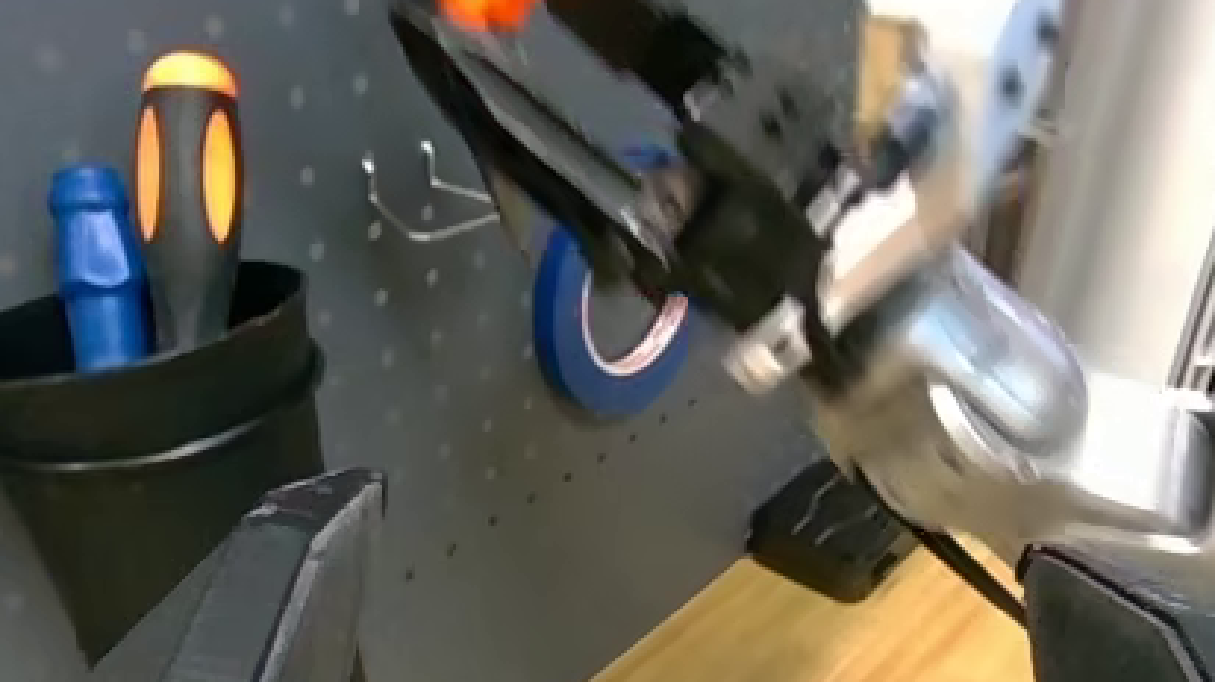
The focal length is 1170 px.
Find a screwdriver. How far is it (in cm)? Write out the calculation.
Location: (186, 104)
Endpoints: (139, 201), (242, 201)
Apparent size = 242 - 139 = 103 px
Actual size ≈ 2.4 cm
Depth = focal length · actual size / apparent size = 1170 · 2.4 / 103 = 27.3 cm
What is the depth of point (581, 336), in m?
0.482
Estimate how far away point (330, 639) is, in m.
0.110
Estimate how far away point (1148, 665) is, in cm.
9.8
